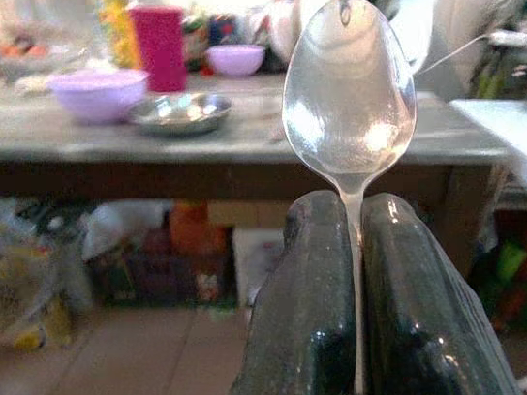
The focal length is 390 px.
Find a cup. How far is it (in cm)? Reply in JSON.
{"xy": [156, 21], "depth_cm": 76.6}
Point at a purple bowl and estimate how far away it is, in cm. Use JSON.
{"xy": [235, 60], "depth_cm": 92.7}
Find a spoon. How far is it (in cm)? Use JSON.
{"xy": [350, 112], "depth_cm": 12.0}
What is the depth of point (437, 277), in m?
0.064
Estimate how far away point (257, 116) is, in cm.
65.4
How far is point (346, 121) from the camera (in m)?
0.120
